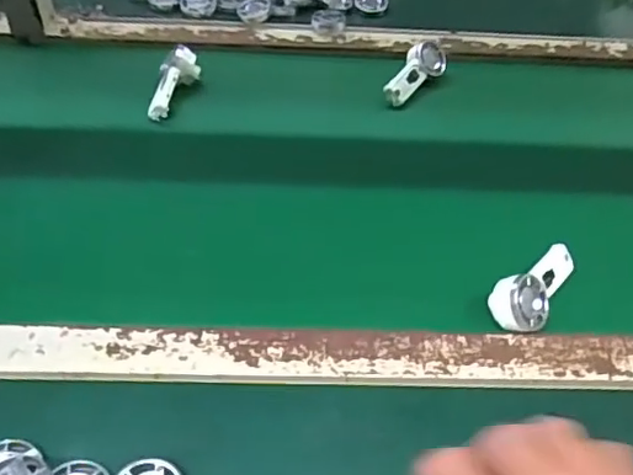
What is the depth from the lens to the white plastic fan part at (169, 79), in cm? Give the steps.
Edges: (196, 55), (147, 115)
Actual span across the line of sight: about 7.7 cm
Apparent span = sqrt((196 - 147)^2 + (115 - 55)^2) = 77 px
Focal length: about 690 px
Depth = focal length * actual span / apparent span = 690 * 7.7 / 77 = 69.0 cm
